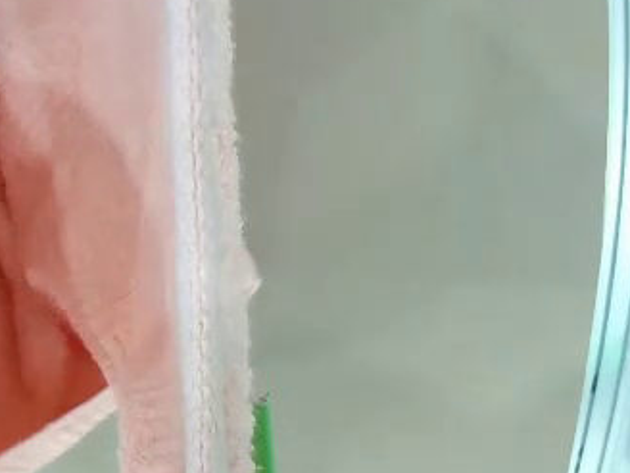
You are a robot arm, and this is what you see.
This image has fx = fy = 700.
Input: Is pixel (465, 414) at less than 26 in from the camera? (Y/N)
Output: Y
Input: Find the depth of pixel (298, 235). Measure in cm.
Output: It's 47.9 cm away.
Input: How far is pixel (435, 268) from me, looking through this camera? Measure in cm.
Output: It's about 49.4 cm away.
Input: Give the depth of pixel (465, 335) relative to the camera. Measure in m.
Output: About 0.507 m.
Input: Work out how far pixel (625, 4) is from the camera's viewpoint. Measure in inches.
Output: Looks like 24.0 in.
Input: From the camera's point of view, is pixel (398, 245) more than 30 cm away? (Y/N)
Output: Y
